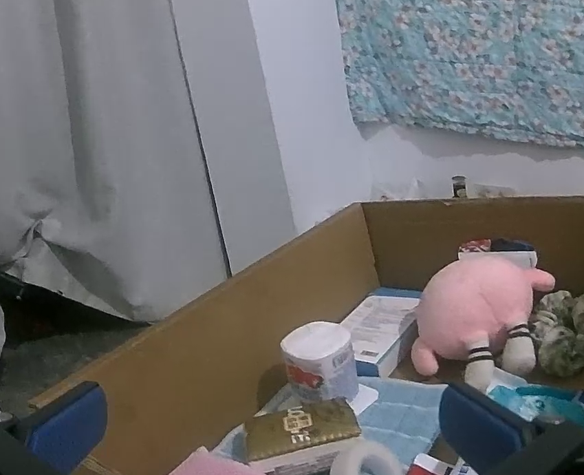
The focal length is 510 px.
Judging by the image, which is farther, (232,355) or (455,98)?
(455,98)

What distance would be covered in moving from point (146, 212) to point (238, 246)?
0.271 m

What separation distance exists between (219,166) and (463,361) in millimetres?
1073

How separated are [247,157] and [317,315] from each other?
0.940 metres

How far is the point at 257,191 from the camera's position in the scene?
4.416 ft

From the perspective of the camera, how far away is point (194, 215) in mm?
1367

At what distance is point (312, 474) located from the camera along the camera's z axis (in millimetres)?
305

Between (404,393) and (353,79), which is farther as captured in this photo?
(353,79)

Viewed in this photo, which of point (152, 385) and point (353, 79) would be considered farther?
point (353, 79)

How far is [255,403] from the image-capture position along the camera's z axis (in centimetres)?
37.7

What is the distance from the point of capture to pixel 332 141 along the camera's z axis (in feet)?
4.977

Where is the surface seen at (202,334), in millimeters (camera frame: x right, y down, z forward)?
(-58, 63, 340)

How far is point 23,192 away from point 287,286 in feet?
2.994

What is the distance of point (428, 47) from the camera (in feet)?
5.010

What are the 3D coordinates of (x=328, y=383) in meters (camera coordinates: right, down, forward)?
(0.025, 0.098, 0.347)

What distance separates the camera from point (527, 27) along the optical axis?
1395 millimetres

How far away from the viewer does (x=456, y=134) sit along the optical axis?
1.563 meters

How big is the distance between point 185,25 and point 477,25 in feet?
2.809

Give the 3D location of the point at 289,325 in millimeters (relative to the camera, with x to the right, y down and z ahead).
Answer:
(-2, 69, 416)

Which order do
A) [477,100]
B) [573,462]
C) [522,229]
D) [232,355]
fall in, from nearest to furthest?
[573,462]
[232,355]
[522,229]
[477,100]

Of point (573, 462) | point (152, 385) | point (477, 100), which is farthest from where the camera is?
point (477, 100)

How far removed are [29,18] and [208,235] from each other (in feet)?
2.392

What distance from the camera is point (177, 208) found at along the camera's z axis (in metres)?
1.327
